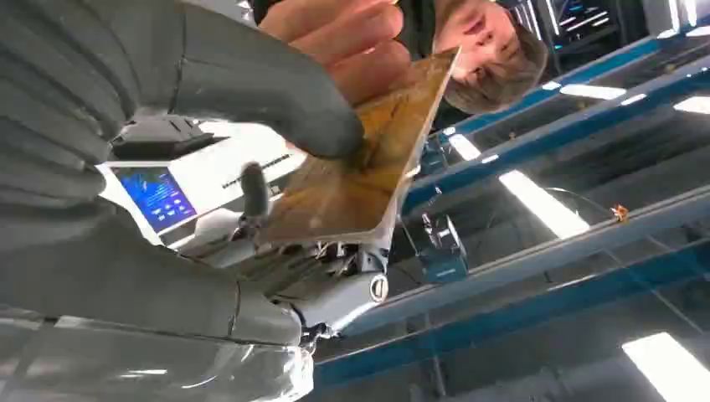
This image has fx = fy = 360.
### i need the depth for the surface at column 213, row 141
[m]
1.362 m

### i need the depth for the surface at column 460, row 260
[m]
2.218 m

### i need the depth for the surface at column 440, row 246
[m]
2.269 m

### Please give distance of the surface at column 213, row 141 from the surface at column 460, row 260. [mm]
1566 mm

